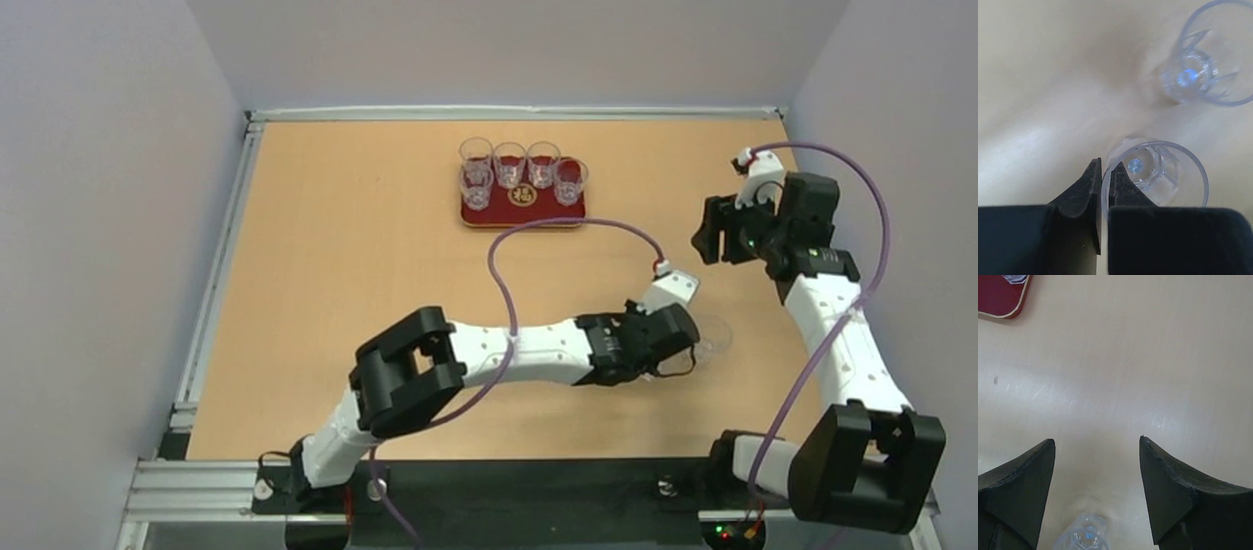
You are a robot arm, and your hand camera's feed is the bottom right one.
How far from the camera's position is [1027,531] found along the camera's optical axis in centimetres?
9.5

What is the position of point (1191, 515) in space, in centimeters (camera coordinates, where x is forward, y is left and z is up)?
(6.3, -2.1, -2.9)

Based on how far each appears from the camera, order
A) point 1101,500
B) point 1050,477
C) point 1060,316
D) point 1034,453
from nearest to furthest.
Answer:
point 1034,453 < point 1050,477 < point 1101,500 < point 1060,316

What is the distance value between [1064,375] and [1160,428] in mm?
148

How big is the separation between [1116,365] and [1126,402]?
5.3cm

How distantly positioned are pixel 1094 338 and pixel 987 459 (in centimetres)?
22.3

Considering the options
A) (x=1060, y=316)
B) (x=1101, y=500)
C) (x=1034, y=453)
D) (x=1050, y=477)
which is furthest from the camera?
(x=1060, y=316)

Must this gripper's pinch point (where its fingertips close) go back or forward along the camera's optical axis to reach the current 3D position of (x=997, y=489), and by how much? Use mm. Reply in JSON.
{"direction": "back", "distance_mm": 80}

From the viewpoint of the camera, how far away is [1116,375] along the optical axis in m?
0.308

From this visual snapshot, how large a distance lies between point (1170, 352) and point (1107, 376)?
0.297 feet

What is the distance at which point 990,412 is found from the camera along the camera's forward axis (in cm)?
30.8

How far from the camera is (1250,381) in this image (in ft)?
0.996

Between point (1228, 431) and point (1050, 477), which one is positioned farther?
point (1228, 431)

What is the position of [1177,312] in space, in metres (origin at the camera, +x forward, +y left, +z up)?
(0.313, -0.085, 0.138)

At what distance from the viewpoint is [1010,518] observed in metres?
0.078

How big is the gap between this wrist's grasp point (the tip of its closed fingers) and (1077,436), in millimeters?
159

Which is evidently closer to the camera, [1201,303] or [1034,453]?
[1034,453]

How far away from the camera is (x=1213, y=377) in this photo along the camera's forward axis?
30.5 cm

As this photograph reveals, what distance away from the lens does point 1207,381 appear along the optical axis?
0.999 ft

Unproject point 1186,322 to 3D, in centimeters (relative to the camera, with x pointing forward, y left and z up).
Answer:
(31.2, -9.7, 12.3)

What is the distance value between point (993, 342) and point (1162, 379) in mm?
244

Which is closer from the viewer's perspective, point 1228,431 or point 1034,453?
point 1034,453

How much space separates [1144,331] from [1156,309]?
0.036 meters

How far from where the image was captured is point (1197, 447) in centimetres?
29.8

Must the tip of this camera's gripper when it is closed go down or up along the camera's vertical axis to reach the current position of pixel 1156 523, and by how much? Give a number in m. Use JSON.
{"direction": "down", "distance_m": 0.030}

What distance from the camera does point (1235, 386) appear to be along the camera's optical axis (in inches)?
11.94

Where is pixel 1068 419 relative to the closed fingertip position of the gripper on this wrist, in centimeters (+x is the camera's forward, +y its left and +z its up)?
(15.6, 5.2, 1.1)
